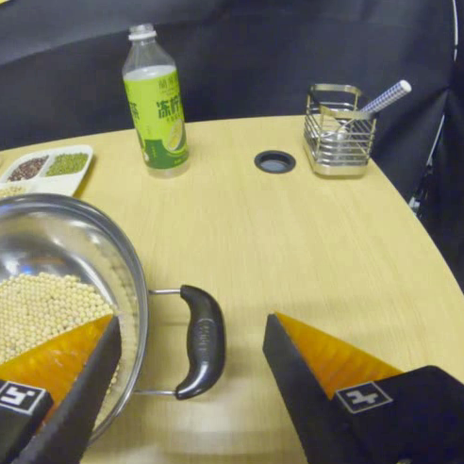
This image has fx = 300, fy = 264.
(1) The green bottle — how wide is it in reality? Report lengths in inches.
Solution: Just about 2.3 inches.
